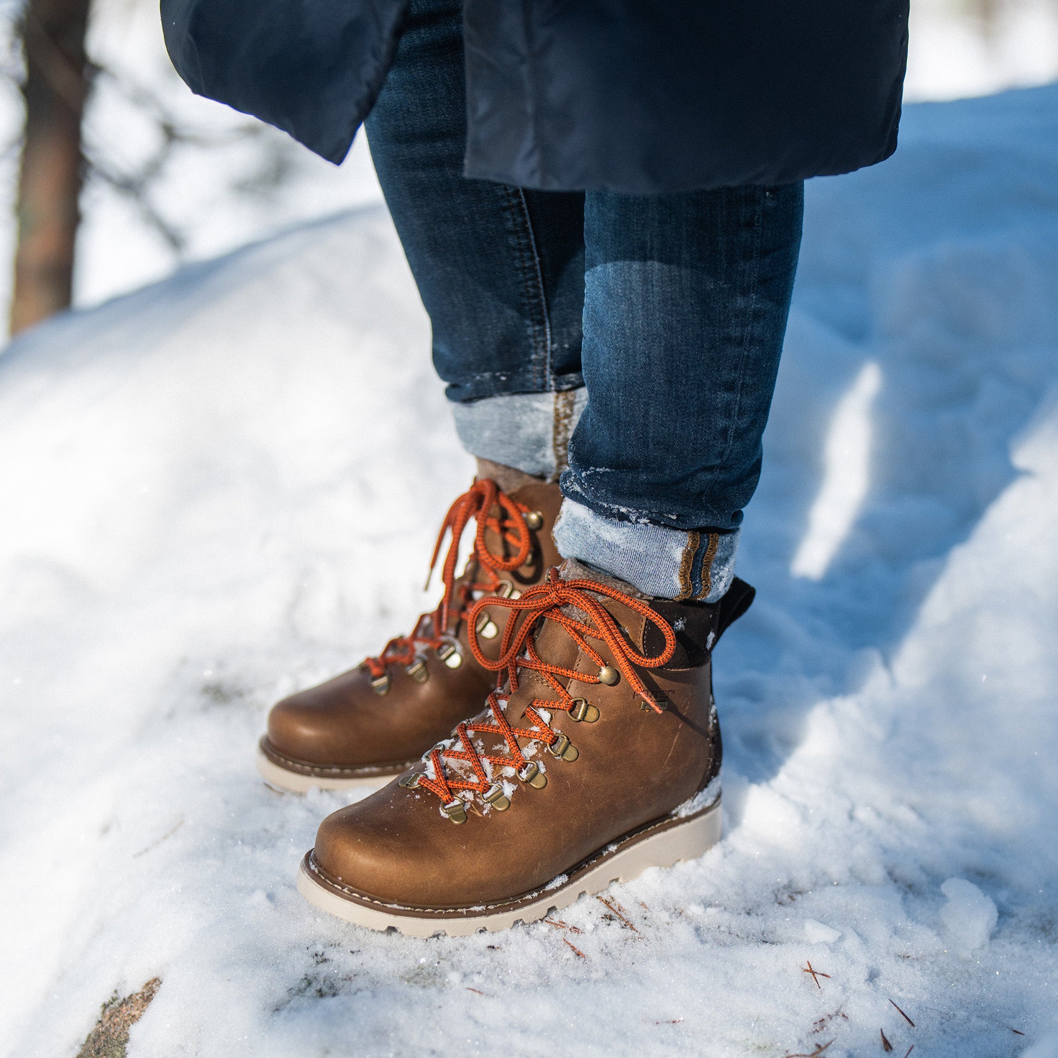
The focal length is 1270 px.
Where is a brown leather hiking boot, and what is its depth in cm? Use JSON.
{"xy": [546, 769], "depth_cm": 77.7}
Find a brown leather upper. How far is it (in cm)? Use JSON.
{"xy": [546, 817], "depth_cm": 77.0}
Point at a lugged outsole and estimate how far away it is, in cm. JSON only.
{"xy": [539, 905], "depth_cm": 77.1}
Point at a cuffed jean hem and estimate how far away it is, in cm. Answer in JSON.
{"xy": [650, 554], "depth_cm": 76.1}
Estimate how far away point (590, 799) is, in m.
0.781
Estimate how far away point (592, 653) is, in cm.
78.0
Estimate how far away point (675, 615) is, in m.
0.788
